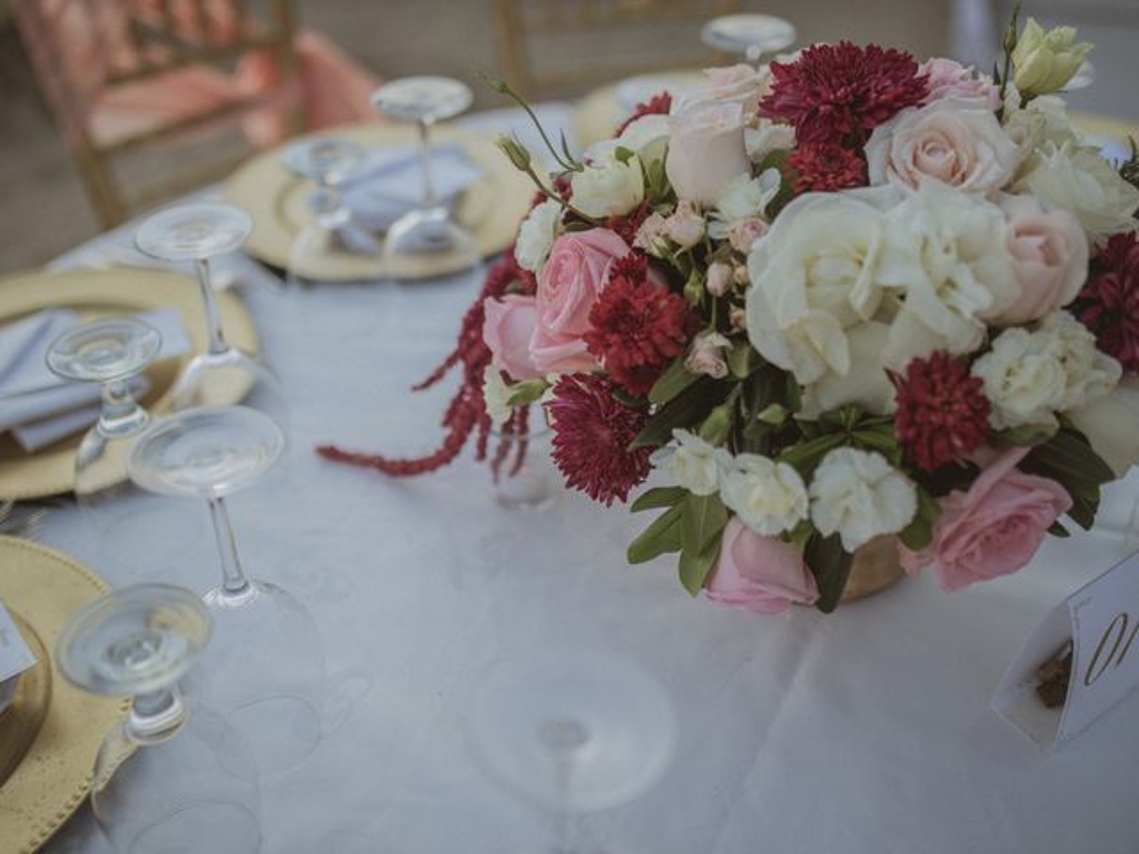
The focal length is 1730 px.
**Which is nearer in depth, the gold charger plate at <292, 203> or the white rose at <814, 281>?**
the white rose

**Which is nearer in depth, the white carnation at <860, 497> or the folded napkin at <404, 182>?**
the white carnation

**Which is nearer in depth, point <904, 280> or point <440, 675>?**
point <904, 280>

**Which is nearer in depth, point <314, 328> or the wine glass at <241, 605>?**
the wine glass at <241, 605>

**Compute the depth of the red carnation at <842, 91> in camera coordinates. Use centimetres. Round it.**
about 98 cm

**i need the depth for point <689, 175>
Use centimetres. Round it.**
about 101 cm

